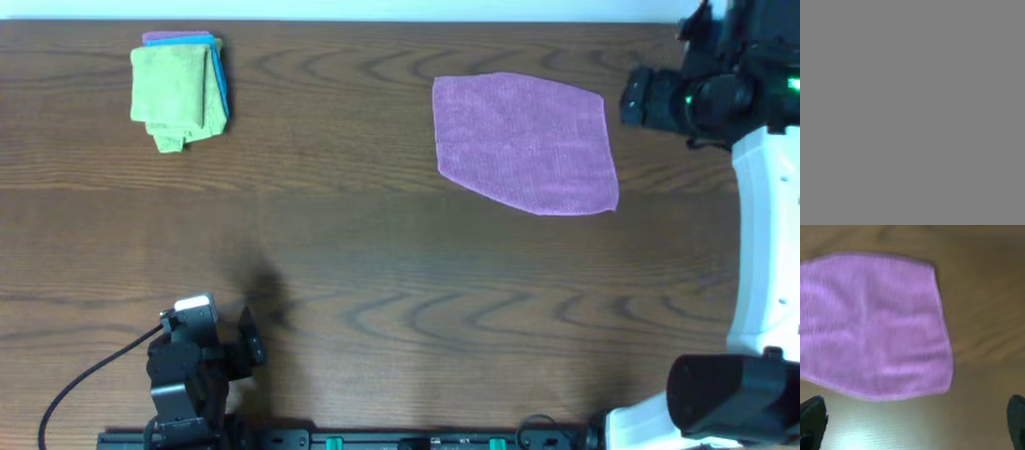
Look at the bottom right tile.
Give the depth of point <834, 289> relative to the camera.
Somewhere near 38.2 cm.

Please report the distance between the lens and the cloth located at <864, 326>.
37.2 cm.

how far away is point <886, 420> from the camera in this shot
Close to 35.9 cm.

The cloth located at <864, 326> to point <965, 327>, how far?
About 18.5 cm, straight-line.

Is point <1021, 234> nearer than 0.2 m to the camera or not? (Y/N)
N

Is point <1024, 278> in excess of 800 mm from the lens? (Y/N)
N

